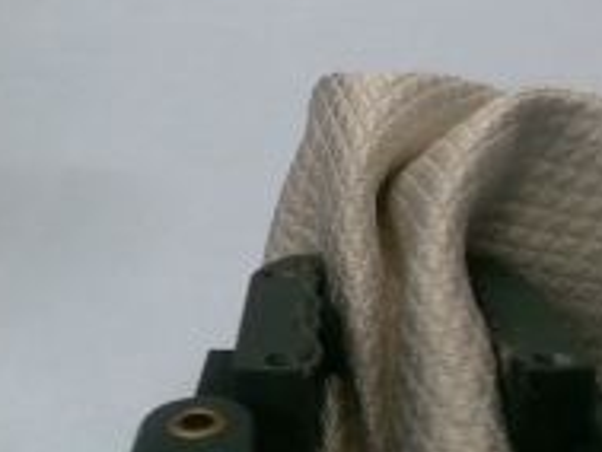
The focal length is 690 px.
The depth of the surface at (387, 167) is 10.0cm.
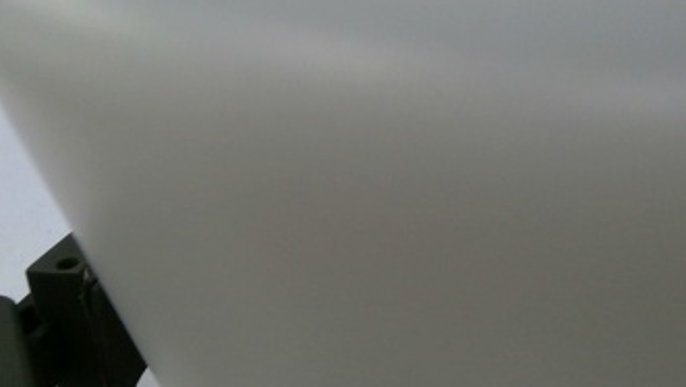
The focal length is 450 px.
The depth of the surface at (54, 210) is 17.5cm.
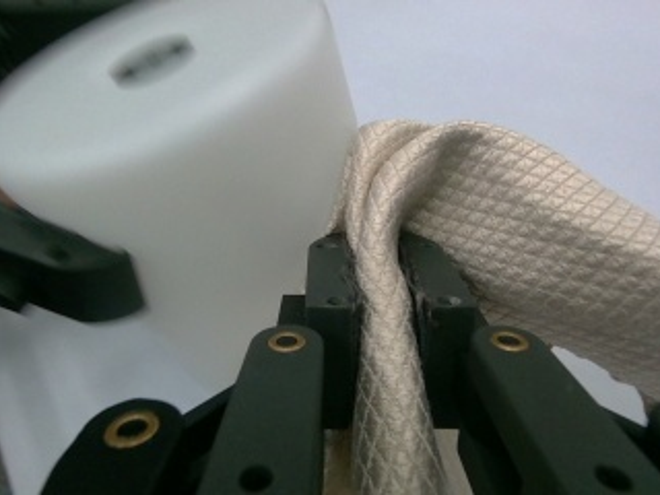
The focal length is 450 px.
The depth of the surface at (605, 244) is 8.3cm.
